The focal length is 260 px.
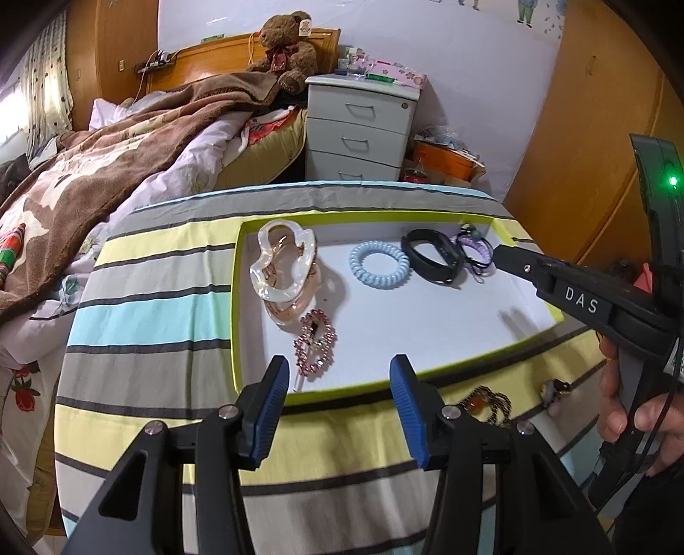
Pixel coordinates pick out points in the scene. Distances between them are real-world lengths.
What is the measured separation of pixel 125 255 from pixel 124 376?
0.484 ft

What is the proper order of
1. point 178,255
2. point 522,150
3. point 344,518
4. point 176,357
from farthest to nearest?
point 522,150
point 178,255
point 176,357
point 344,518

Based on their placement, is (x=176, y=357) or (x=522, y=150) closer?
(x=176, y=357)

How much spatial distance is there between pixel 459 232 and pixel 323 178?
879 millimetres

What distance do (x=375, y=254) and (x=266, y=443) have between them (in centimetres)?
19.9

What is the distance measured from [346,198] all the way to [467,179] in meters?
1.03

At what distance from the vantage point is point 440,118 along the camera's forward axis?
103.1 cm

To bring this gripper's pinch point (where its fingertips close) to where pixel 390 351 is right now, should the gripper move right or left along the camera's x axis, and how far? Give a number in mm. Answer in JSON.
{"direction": "right", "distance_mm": 38}

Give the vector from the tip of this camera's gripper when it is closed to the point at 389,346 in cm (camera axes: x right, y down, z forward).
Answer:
(3.8, 0.3, 5.6)

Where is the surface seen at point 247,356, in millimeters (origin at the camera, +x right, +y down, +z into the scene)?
(-61, 42, 165)

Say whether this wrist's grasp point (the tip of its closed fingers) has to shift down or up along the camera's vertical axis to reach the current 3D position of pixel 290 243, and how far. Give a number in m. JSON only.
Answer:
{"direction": "up", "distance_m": 0.076}

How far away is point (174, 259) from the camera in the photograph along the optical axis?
218mm

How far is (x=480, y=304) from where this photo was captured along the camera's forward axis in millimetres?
221

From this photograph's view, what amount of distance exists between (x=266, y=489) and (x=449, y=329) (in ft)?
0.58

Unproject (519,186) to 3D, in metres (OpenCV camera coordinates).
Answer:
(0.919, -0.545, 1.017)

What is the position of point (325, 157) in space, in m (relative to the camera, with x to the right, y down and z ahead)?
(-0.050, -0.540, 0.939)

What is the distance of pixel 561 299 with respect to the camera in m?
0.09

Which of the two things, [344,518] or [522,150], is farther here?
[522,150]

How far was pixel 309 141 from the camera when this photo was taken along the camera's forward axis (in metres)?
0.90

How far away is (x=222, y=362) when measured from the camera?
0.543 ft

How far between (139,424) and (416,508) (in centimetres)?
19.1

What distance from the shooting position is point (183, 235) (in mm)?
239

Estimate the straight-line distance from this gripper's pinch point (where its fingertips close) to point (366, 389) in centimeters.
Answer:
3.4

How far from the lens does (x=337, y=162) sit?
37.19 inches

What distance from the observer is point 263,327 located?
18.6cm

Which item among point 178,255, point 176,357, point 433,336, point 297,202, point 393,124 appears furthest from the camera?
point 393,124

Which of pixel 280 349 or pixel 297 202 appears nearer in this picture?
pixel 280 349
